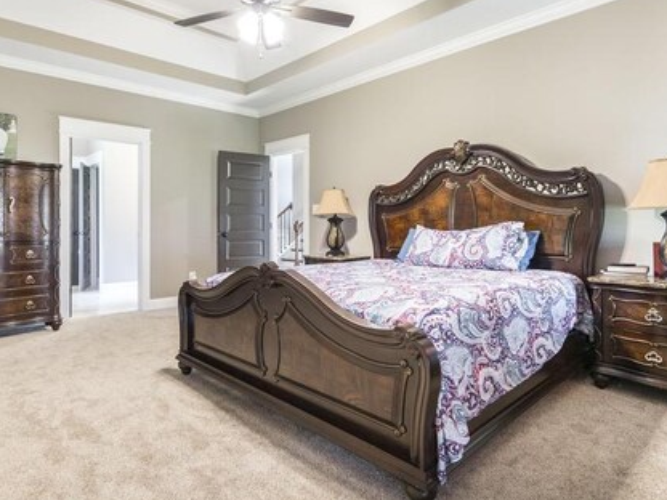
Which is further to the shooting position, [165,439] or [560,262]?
[560,262]

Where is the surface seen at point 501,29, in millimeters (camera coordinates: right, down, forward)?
(1464, -1935, 3826)

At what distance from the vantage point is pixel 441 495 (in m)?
1.83

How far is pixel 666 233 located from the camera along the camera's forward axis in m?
2.81

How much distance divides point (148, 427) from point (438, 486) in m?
1.53

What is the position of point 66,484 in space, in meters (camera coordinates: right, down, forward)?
(-1.10, 0.96, 1.91)

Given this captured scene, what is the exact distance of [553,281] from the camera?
2.88 m

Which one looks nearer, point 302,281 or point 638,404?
point 302,281

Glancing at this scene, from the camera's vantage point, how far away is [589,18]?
335 cm

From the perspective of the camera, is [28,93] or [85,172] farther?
[85,172]

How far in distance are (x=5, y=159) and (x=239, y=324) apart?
3420 millimetres

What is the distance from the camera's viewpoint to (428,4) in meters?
3.68

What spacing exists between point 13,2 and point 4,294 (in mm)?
2737

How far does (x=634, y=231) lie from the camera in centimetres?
324

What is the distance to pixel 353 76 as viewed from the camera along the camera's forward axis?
511 centimetres

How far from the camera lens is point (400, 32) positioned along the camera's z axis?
3965 mm

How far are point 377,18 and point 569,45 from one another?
1.70 meters

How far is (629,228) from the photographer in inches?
129

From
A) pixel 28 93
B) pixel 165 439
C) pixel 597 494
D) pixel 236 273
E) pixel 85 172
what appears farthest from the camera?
pixel 85 172

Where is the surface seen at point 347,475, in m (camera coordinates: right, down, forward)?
(0.06, 0.95, 1.98)

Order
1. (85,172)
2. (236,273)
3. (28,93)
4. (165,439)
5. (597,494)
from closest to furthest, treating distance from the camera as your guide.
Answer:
(597,494) < (165,439) < (236,273) < (28,93) < (85,172)

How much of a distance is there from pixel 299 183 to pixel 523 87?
5604 mm

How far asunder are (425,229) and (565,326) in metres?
1.49
